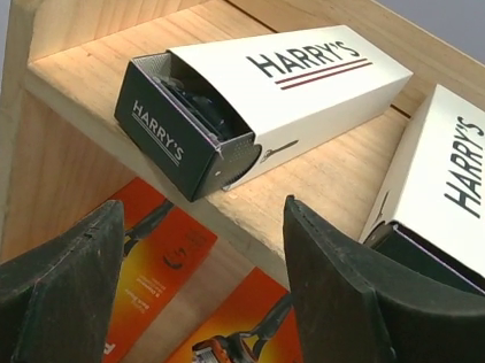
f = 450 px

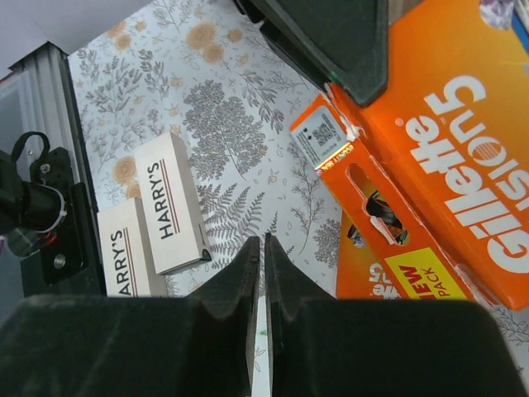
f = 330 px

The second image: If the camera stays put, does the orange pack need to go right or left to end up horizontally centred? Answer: left
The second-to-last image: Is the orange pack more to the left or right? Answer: left
